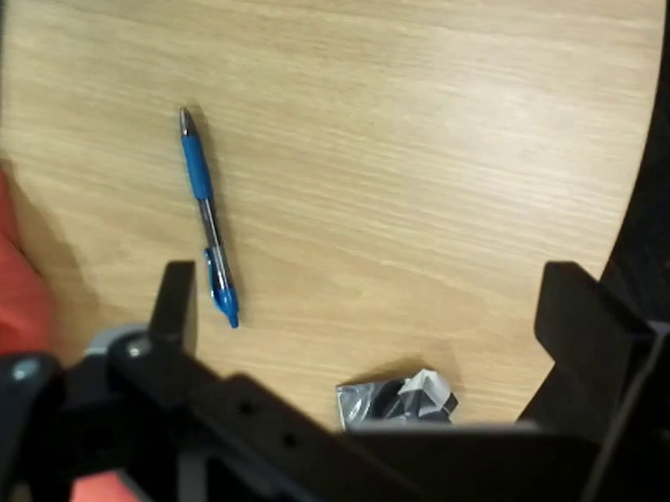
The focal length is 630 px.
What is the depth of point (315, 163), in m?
0.375
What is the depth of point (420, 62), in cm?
35.7
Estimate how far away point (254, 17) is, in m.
0.351
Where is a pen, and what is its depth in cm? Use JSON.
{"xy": [224, 294], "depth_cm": 39.1}
